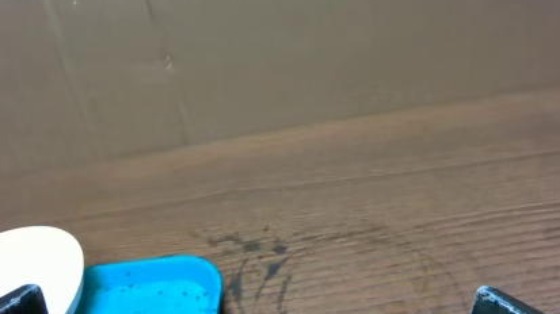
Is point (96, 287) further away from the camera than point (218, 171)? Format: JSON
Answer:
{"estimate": false}
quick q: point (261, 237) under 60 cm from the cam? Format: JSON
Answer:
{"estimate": true}
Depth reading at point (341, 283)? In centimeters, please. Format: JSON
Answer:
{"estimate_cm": 34.8}
